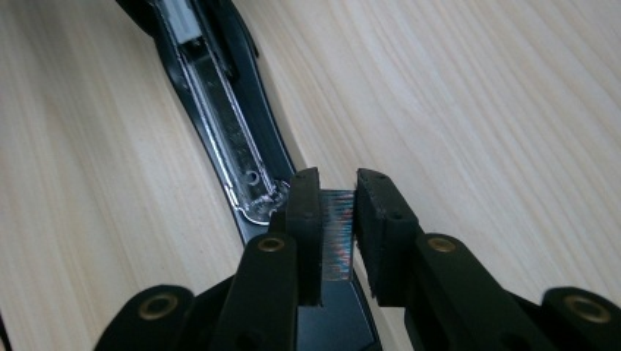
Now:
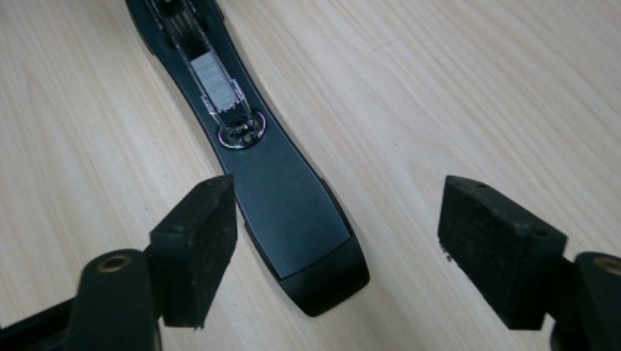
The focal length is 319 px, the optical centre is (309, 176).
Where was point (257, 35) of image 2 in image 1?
[293, 80]
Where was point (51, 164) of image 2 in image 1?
[69, 206]
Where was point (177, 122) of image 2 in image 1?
[200, 174]
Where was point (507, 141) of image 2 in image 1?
[564, 242]
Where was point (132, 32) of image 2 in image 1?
[157, 62]
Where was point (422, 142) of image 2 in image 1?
[465, 231]
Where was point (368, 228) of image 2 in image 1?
[392, 321]
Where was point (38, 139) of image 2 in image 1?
[56, 176]
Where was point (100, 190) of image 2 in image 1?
[116, 241]
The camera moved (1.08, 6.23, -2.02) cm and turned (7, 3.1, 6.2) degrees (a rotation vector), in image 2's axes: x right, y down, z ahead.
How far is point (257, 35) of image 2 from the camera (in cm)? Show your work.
In image 1: (293, 80)
Lens distortion: small
Corrected for the turn = (293, 80) rotated by (-7, -3.1, -6.2) degrees = (268, 124)
Parallax in y = 124 - 35 = 89 px
Pixels from centre = 124 - 176 = -52 px
Depth = (focal length * move down - pixels from centre * move ahead) / parallax = (319 * 6.23 - (-52) * (-2.02)) / 89 = (1987.37 - 105.04) / 89 = 1882.33 / 89 = 21.1 cm
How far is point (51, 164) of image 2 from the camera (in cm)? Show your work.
In image 1: (69, 206)
Lens distortion: small
Corrected for the turn = (69, 206) rotated by (-7, -3.1, -6.2) degrees = (41, 277)
Parallax in y = 277 - 164 = 113 px
Pixels from centre = 277 - 176 = 101 px
Depth = (focal length * move down - pixels from centre * move ahead) / parallax = (319 * 6.23 - 101 * (-2.02)) / 113 = (1987.37 - (-204.02)) / 113 = 2191.39 / 113 = 19.4 cm
